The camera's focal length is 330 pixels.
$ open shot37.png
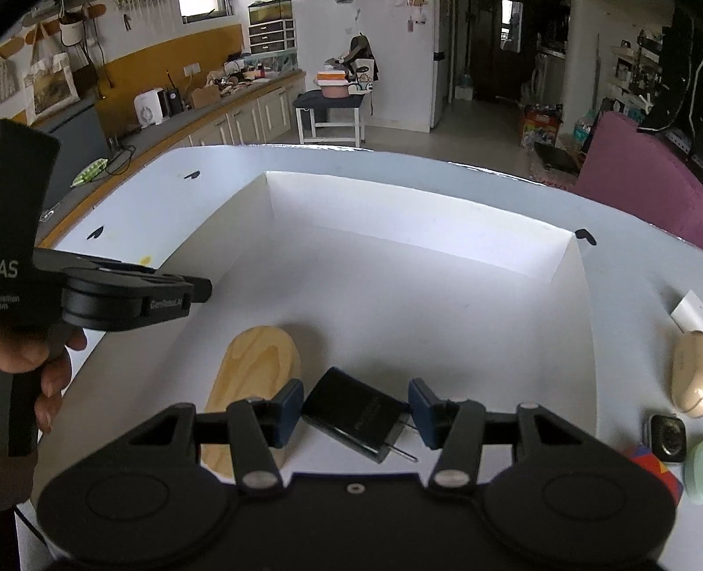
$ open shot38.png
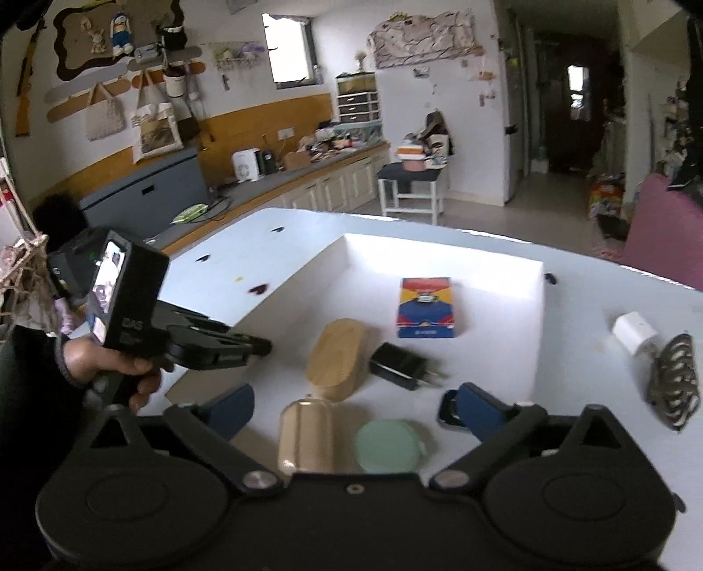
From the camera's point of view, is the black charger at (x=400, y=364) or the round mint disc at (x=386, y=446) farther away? The black charger.
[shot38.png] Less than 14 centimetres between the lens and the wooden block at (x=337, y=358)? No.
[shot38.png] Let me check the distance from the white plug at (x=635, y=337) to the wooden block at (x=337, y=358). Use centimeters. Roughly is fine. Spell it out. Thirty-one centimetres.
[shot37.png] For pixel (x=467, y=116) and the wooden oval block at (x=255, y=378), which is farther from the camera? Pixel (x=467, y=116).
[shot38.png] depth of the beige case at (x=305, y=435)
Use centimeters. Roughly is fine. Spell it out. Twenty-one centimetres.
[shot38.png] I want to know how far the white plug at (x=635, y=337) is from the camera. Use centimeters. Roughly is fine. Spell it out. Twenty-five centimetres.
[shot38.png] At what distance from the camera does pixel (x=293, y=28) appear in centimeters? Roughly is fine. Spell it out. Two hundred twenty-four centimetres.
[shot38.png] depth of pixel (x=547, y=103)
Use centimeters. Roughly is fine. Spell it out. Three hundred two centimetres.
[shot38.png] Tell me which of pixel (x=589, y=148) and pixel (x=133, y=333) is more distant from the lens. Pixel (x=589, y=148).
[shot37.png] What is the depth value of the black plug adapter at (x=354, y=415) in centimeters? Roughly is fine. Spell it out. Thirteen centimetres.
